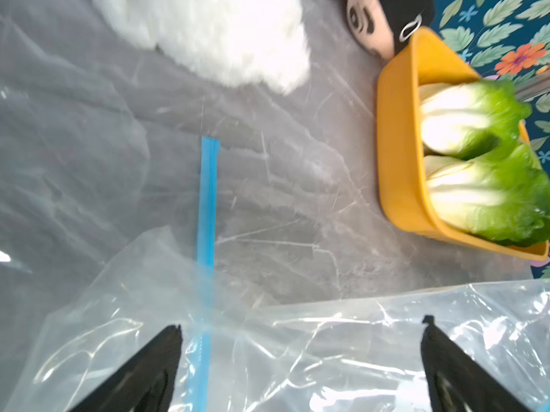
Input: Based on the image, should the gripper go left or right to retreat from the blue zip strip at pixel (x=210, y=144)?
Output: Right.
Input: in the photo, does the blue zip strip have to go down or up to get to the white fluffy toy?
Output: Up.
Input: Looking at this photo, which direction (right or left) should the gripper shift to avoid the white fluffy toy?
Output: Right.
